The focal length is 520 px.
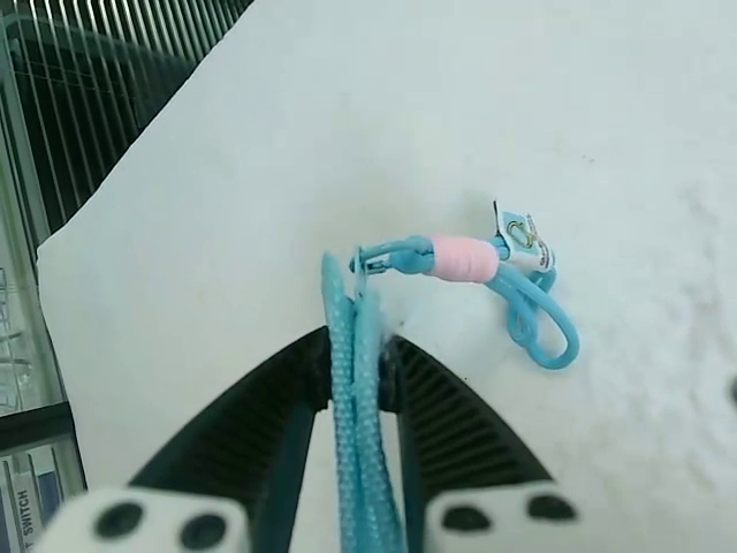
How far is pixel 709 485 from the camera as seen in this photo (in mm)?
218

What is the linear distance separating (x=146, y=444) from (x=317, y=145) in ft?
1.094

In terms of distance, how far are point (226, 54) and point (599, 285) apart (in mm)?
312

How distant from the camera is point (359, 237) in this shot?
323 millimetres

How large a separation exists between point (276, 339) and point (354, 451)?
259 mm

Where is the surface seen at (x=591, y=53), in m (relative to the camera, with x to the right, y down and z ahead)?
(0.095, -0.101, 0.237)

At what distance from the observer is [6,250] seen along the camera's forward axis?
0.673m

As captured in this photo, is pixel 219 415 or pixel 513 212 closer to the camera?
pixel 219 415

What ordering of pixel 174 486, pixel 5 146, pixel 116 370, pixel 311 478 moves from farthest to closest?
pixel 5 146 → pixel 116 370 → pixel 311 478 → pixel 174 486

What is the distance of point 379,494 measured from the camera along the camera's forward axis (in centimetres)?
12.2

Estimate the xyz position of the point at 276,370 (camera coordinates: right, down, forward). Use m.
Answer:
(-0.024, 0.021, 0.119)

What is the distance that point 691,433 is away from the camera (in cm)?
22.1

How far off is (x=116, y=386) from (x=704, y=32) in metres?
0.538

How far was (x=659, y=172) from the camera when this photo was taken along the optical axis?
22.3 centimetres

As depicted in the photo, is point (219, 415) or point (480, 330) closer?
point (219, 415)

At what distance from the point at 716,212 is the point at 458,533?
197mm

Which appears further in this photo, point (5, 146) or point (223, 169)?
point (5, 146)

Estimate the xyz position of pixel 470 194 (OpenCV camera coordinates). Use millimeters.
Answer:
(48, -44, 277)

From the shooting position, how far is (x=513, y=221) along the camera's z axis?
0.249 m

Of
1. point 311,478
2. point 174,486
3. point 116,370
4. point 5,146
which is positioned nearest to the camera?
point 174,486

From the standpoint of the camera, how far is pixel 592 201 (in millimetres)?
240

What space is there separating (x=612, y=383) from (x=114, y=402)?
0.471m

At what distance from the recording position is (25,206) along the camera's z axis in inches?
27.80
